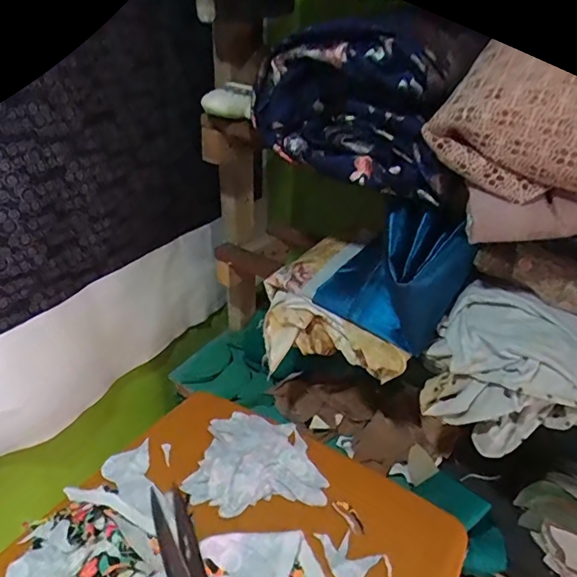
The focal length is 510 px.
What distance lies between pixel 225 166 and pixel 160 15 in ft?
0.879

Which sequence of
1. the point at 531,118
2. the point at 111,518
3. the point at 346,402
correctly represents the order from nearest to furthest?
the point at 531,118 < the point at 111,518 < the point at 346,402

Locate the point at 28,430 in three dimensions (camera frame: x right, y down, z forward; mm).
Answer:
(-455, 248, 888)

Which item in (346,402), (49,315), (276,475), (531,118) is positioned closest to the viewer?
(531,118)

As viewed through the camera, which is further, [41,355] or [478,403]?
[41,355]

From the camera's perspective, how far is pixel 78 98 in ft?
2.432

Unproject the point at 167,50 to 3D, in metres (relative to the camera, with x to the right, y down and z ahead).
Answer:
(-0.198, -0.388, 0.828)

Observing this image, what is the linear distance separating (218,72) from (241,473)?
655 millimetres

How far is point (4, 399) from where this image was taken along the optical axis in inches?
32.80

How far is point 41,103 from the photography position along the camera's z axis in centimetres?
69.0

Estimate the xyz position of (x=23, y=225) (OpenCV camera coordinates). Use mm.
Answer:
(-375, -89, 719)

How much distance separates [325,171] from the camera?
69.7 cm

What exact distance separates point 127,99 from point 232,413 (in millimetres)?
534

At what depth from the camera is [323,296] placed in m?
0.741

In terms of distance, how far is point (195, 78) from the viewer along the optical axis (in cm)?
87.9

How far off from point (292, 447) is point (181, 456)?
6.66 inches

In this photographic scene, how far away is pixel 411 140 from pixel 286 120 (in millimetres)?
173

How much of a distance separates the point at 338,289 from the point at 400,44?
33.1 cm

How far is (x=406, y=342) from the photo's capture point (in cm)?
70.1

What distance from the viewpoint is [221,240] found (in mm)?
1072

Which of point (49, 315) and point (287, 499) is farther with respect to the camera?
point (49, 315)

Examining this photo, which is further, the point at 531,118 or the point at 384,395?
the point at 384,395

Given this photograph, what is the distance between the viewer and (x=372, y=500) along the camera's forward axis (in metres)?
0.679
